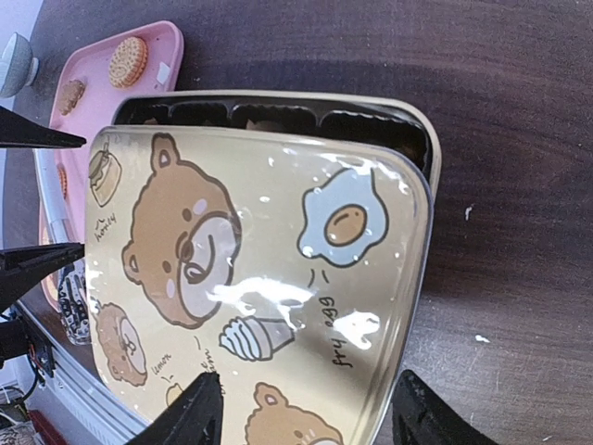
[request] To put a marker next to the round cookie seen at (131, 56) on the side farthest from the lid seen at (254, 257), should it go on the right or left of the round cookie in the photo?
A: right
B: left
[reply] B
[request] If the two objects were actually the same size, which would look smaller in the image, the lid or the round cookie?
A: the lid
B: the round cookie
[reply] B
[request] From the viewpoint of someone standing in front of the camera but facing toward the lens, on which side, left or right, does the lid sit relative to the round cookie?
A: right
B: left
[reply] B
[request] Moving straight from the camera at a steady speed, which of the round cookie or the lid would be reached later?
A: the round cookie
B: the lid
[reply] A
